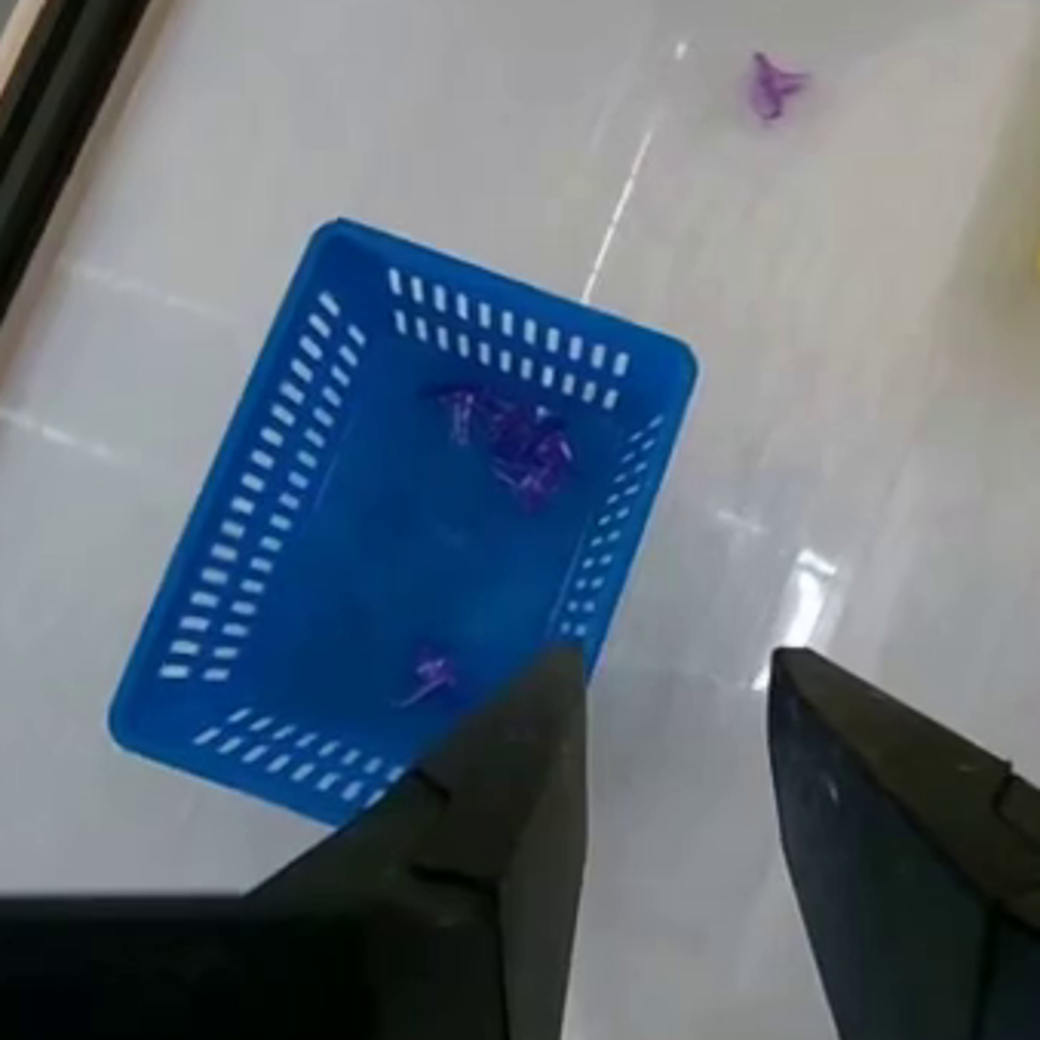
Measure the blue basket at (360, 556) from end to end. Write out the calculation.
Real size ≈ 15.2 cm
Endpoints: (305, 815), (503, 279)
Apparent size = sqrt((503 - 305)^2 + (815 - 279)^2) = 571 px
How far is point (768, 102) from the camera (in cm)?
34.6
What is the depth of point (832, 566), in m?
0.33
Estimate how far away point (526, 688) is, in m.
0.09
